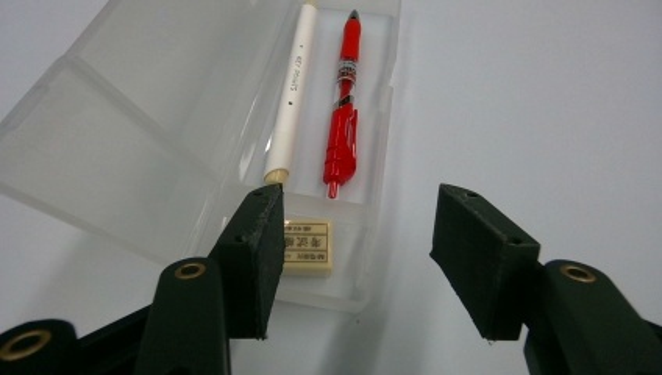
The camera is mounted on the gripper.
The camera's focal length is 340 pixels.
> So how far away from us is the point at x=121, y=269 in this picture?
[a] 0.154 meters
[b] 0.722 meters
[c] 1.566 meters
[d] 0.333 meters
[a]
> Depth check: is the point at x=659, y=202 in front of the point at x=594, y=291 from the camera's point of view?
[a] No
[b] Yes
[a]
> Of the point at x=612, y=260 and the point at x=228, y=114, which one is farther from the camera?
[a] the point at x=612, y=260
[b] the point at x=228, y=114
[b]
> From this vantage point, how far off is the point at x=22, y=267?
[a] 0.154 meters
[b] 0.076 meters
[a]
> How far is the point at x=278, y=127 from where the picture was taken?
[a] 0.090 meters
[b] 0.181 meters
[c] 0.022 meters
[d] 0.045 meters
[b]
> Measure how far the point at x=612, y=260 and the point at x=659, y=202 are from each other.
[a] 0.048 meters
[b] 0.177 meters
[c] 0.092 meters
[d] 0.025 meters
[a]
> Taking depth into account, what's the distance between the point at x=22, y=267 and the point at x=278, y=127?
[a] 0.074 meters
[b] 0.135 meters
[b]
